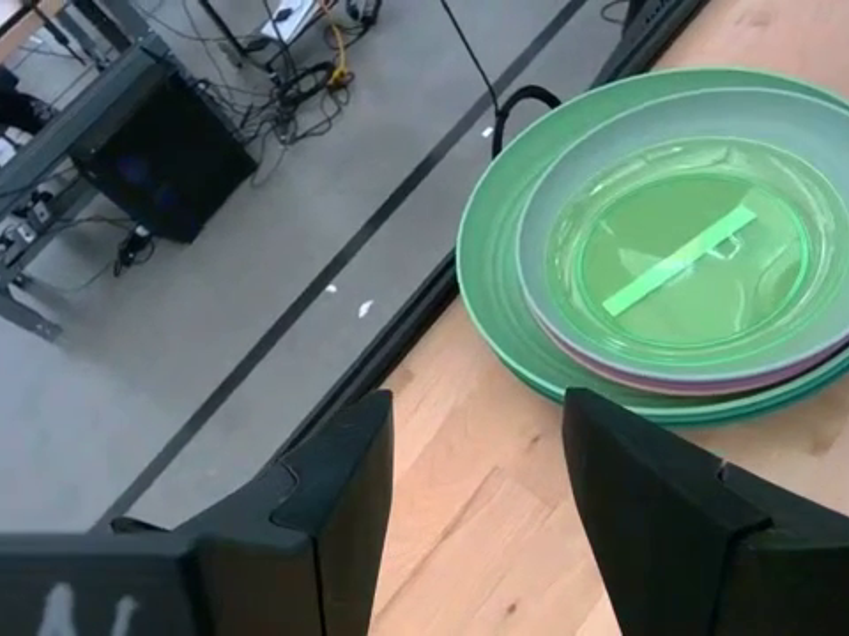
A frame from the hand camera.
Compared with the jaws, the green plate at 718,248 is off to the right.
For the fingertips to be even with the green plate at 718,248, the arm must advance 22.2 centimetres.
